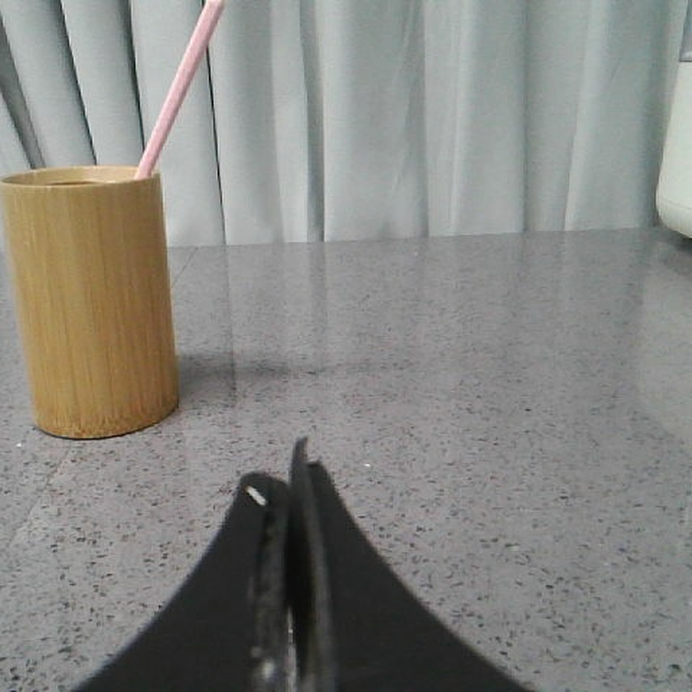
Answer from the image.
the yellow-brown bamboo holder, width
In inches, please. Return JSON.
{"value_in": 3.0}
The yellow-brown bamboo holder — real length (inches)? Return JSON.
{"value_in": 5.9}
